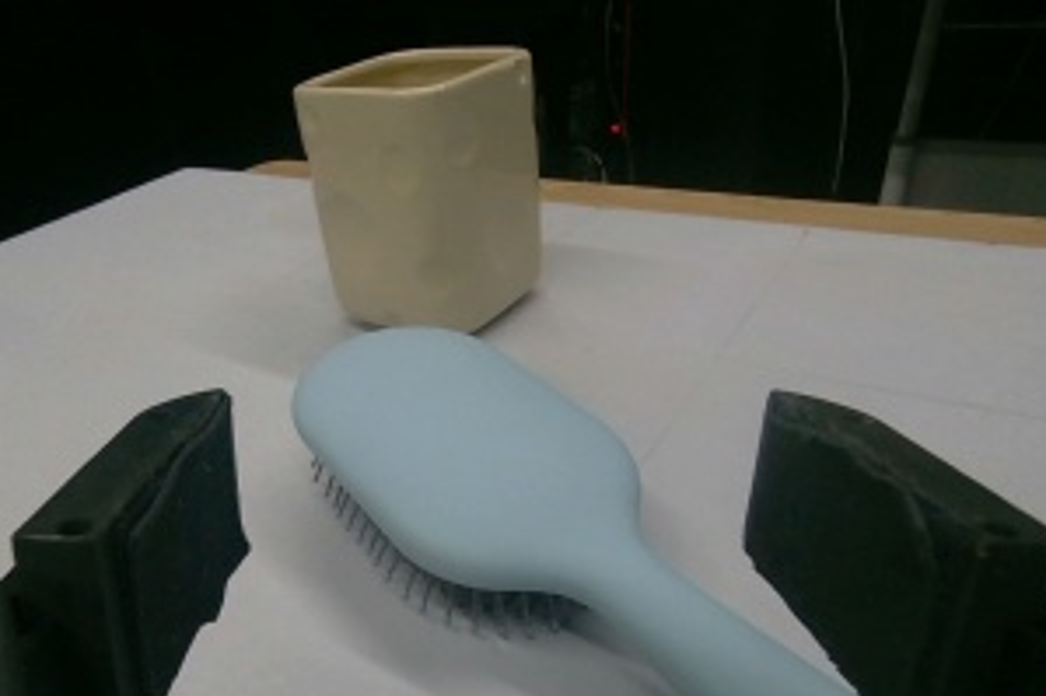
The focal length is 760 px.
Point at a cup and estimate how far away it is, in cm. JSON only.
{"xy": [425, 187], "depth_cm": 28.6}
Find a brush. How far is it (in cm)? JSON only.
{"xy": [516, 480], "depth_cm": 18.9}
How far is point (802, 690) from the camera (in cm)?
14.1
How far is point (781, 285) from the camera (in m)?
0.34
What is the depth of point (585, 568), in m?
0.17
